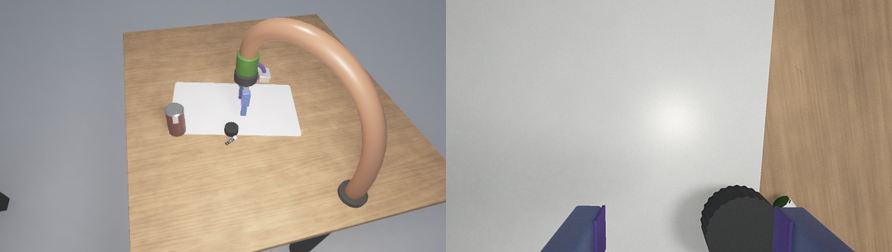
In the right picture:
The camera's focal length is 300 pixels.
From the viewpoint of this photo, the cap at column 738, row 221 is 19.9 centimetres away.
From the lens, the point at column 597, row 15 is about 20.6 centimetres away.
Measured point to point, the cap at column 738, row 221 and the point at column 881, row 19 are 17.8 centimetres apart.
Seen from the camera, the point at column 881, row 19 lies at a depth of 21.4 centimetres.
The depth at the point at column 758, row 137 is 21.9 centimetres.
